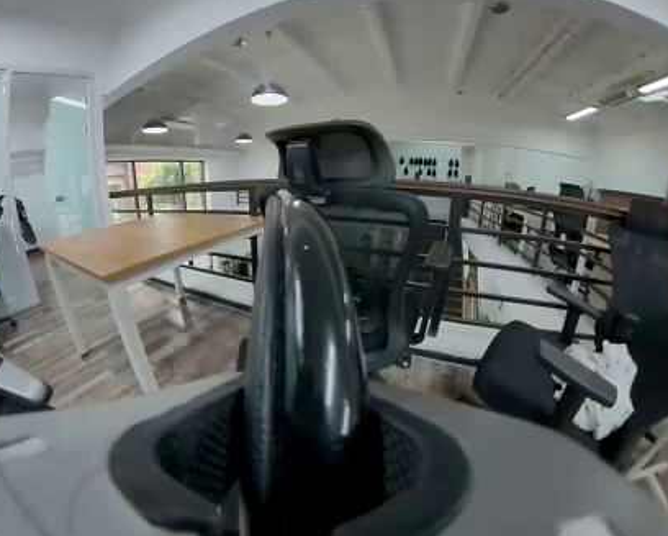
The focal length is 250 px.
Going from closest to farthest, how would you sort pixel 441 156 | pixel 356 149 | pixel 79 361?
1. pixel 356 149
2. pixel 79 361
3. pixel 441 156

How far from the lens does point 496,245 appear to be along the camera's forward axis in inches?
151.55

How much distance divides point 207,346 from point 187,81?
18.718 feet

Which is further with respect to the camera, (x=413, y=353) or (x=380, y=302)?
(x=413, y=353)

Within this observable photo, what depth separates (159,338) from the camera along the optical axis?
1387 mm

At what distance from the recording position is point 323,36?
3367 mm

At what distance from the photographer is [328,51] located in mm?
3852

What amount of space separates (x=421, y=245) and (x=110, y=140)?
19.331 ft

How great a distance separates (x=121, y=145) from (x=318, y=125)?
5667mm

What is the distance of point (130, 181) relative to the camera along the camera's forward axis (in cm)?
440.5

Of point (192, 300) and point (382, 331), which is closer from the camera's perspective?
point (382, 331)

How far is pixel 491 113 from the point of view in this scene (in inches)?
194.45

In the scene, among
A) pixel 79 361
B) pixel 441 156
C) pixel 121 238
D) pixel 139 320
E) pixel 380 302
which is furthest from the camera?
pixel 441 156

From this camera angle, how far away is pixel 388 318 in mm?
779

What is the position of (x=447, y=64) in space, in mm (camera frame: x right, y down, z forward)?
(2596, -4252, 4184)

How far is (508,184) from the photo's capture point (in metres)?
5.280

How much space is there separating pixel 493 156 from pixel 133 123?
27.504 ft

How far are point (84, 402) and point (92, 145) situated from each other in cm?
258.8

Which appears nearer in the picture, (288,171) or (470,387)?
(288,171)

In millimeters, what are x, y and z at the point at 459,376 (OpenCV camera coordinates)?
(719, 611, 1306)

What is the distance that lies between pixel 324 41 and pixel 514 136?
488.9cm

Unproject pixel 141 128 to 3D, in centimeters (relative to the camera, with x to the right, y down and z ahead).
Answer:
(-401.1, -296.7, 379.3)

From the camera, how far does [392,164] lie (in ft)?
1.732
